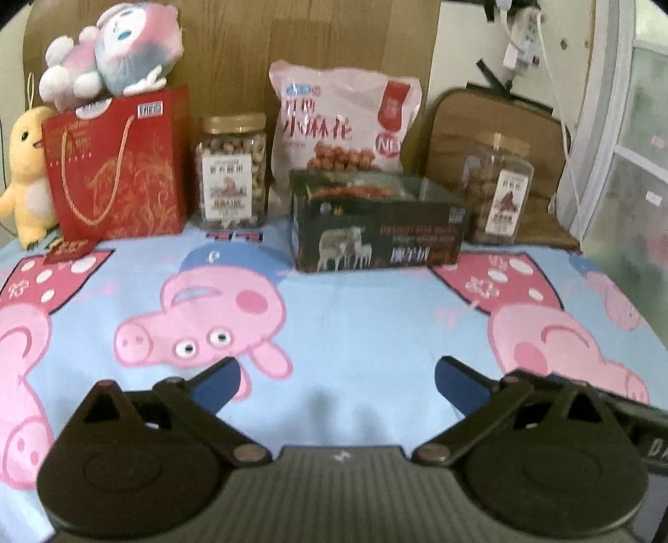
**Pixel (462,70) — depth? (in cm)**
41.1 cm

**Which is closer to where the photo was taken from, pixel (589,148) or pixel (463,204)?**
Pixel (463,204)

**how about pixel (406,228), is it farther than 20 cm from the camera**
Yep

**Distance of pixel (413,382) from the lens? (in cm)**
22.5 cm

